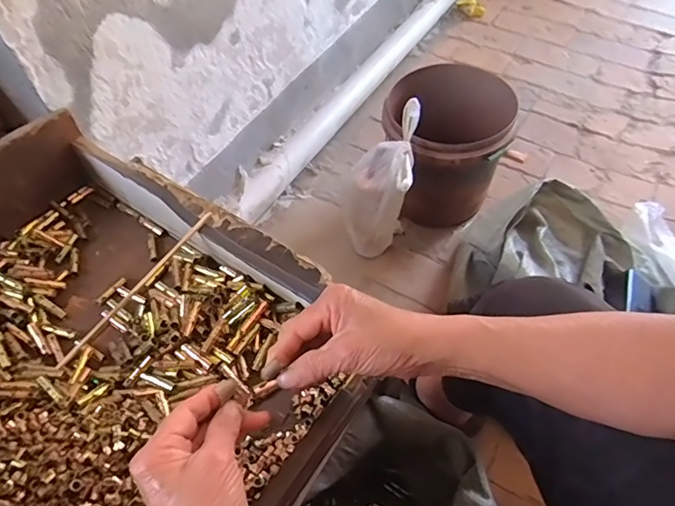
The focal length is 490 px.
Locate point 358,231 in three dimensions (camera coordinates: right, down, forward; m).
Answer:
(0.043, -0.043, 0.994)

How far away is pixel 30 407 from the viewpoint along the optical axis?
1.524 ft

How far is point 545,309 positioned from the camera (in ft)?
1.500

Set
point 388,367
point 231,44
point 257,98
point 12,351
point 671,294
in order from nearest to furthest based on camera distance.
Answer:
point 388,367, point 12,351, point 671,294, point 231,44, point 257,98

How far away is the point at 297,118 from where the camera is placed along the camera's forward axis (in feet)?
3.987

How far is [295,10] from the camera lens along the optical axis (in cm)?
103.4

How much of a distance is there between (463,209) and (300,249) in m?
0.361

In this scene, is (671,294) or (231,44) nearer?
(671,294)

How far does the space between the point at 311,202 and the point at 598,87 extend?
35.27 inches

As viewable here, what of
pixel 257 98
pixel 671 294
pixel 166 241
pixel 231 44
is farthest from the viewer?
pixel 257 98

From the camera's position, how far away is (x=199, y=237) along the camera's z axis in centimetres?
55.9

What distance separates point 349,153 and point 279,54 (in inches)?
12.30

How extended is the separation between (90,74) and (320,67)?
0.620 metres

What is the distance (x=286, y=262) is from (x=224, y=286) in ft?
0.294

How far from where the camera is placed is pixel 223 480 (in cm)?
30.1

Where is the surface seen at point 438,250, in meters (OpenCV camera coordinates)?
(0.216, -0.006, 1.062)

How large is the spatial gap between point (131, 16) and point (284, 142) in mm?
499

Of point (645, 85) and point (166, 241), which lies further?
point (645, 85)

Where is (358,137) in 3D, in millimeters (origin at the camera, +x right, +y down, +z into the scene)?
(56, -305, 1303)

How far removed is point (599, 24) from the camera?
156.3cm

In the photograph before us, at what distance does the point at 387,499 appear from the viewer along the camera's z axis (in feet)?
2.330

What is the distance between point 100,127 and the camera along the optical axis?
757mm
